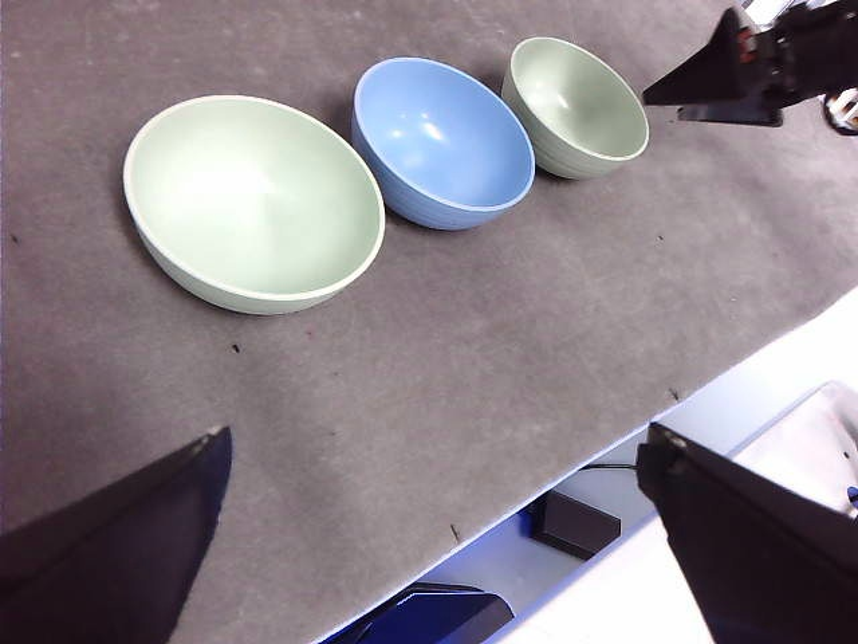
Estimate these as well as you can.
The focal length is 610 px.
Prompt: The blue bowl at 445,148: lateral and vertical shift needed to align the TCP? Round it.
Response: right by 0cm and up by 3cm

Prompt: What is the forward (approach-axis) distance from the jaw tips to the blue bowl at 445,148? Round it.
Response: 40cm

